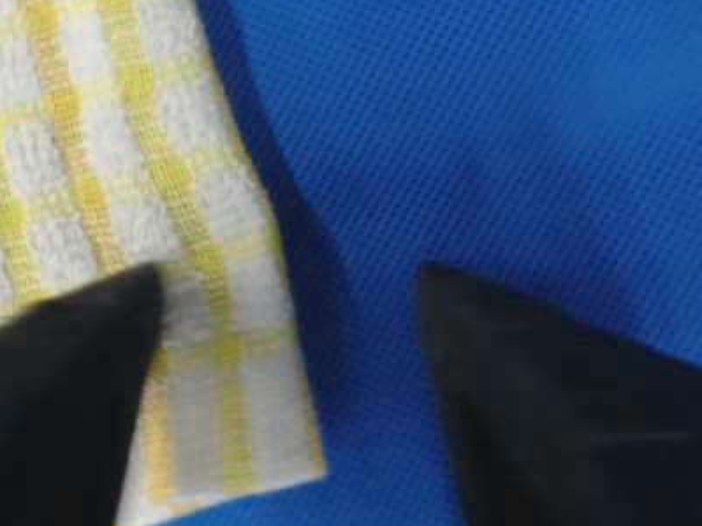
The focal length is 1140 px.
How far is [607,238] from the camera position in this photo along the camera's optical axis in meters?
0.165

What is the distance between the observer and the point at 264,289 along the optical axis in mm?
163

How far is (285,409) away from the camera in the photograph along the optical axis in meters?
0.163

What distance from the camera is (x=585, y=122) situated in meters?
0.164

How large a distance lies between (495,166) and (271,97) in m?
0.034

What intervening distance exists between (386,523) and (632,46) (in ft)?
0.256

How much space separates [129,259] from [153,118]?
0.067 ft

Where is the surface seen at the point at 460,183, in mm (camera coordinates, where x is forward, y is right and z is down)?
(167, 16, -11)

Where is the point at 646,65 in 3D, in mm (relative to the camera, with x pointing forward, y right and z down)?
(163, 42, -28)

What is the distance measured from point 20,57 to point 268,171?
40 millimetres

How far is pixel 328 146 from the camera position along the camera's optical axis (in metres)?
0.168

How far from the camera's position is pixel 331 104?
0.550ft

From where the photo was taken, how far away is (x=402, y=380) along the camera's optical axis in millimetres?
170

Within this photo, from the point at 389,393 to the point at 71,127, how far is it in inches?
2.39

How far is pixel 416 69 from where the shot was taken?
0.166 meters

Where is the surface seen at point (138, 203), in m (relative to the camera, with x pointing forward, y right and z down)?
(0.162, -0.030, -0.009)

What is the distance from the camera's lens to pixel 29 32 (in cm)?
16.4

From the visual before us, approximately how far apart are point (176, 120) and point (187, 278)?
0.074 feet
